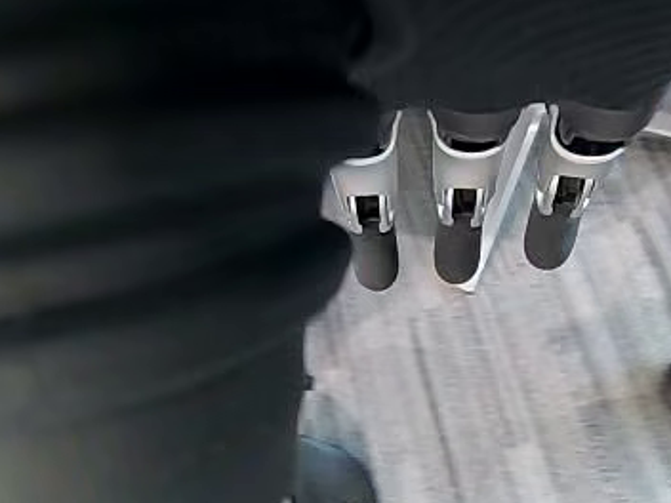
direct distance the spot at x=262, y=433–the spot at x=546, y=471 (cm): 58.0
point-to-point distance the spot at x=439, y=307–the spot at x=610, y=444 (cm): 24.9
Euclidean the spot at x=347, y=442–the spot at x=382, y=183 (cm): 61.2
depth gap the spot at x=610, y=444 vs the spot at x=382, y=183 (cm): 39.3
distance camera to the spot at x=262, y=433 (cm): 6.3
